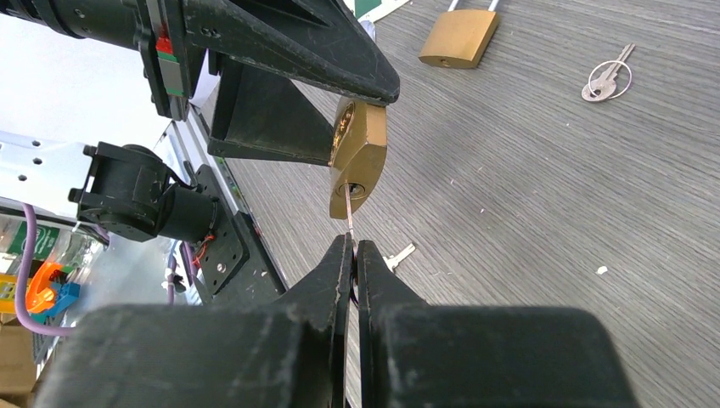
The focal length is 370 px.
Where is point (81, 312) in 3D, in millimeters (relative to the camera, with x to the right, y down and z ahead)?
(-501, 191, 650)

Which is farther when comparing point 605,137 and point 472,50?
point 472,50

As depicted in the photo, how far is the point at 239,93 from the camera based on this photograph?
0.648 ft

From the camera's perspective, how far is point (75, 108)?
583 millimetres

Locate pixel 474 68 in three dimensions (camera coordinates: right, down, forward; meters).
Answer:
(0.091, -0.112, 0.299)

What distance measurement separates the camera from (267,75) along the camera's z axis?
20.6cm

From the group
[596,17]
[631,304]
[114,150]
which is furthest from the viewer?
[114,150]

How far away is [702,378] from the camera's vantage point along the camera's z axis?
169 mm

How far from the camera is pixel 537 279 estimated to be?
22.3 centimetres

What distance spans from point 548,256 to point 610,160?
0.068 meters

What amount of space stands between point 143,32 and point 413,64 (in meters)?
0.256

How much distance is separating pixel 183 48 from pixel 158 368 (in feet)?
0.417

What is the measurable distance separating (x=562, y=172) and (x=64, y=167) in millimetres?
413

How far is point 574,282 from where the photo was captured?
21.1cm

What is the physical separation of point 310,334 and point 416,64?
1.107 ft

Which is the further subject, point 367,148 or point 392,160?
point 392,160

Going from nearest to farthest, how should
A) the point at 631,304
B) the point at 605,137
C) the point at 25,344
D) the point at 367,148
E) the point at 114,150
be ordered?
1. the point at 367,148
2. the point at 631,304
3. the point at 605,137
4. the point at 114,150
5. the point at 25,344

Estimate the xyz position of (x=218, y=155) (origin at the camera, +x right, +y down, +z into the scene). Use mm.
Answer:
(-79, -28, 202)

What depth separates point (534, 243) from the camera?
0.231 metres

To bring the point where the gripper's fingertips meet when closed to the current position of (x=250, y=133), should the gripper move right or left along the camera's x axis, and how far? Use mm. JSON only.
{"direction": "left", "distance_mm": 56}

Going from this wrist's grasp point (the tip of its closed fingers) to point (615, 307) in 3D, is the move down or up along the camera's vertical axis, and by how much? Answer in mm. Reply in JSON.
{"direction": "down", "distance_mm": 38}

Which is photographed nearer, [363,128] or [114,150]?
[363,128]

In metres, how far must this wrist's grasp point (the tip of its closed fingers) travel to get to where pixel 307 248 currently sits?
0.211

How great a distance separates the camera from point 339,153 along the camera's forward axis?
16.3cm

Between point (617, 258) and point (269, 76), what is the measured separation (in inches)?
8.64

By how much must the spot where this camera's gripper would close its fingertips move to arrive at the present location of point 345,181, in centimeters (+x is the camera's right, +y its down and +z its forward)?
(-0.4, -2.7, 1.0)

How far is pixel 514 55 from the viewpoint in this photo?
0.280 meters
